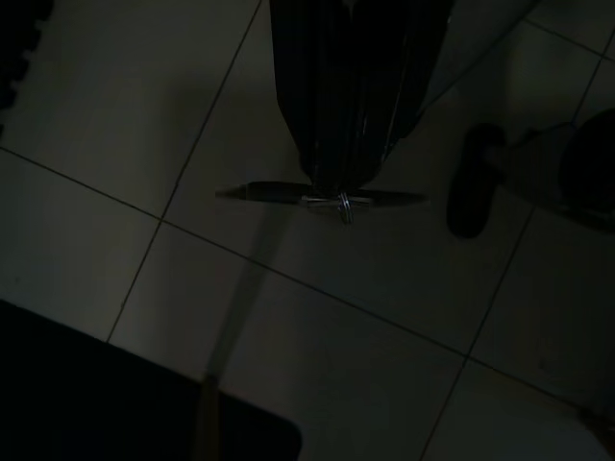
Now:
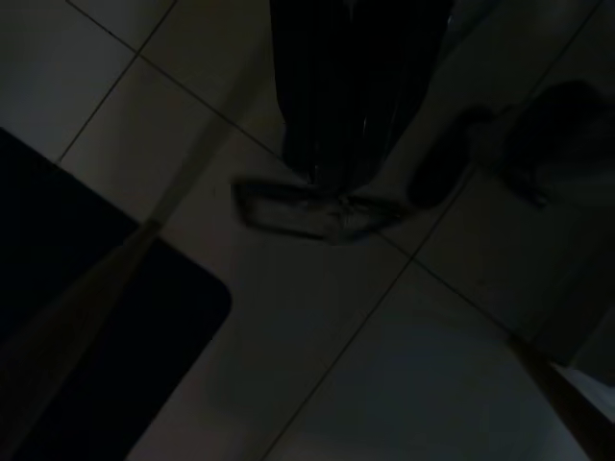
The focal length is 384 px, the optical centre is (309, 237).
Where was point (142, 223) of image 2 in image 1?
[201, 381]
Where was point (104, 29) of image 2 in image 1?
[126, 205]
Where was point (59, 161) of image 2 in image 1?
[109, 339]
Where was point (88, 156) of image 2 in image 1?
[135, 326]
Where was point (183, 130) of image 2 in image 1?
[219, 283]
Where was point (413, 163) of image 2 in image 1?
[448, 266]
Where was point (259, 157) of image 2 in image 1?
[298, 292]
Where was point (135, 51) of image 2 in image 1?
[159, 218]
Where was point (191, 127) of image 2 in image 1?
[227, 279]
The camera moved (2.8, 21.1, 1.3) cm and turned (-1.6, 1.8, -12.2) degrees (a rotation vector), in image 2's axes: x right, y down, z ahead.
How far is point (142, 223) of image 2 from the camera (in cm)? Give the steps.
Match in image 1: (201, 381)
Lens distortion: small
Without the rotation = (201, 381) rotated by (1.6, -1.8, 12.2) degrees = (162, 343)
Disparity in y = 343 − 223 = 120 px
Pixels from centre = 343 − 237 = 106 px
Depth = (focal length × move down − pixels from centre × move ahead) ÷ disparity = (384 × 21.1 − 106 × 1.3) ÷ 120 = (8102.4 − 137.8) ÷ 120 = 7964.6 ÷ 120 = 66.4 cm
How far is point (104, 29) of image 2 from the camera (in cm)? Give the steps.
Match in image 1: (126, 205)
Lens distortion: small
Without the rotation = (126, 205) rotated by (1.6, -1.8, 12.2) degrees = (123, 154)
Disparity in y = 154 − 29 = 125 px
Pixels from centre = 154 − 237 = -83 px
Depth = (focal length × move down − pixels from centre × move ahead) ÷ disparity = (384 × 21.1 − (-83) × 1.3) ÷ 125 = (8102.4 − (-107.9)) ÷ 125 = 8210.3 ÷ 125 = 65.7 cm
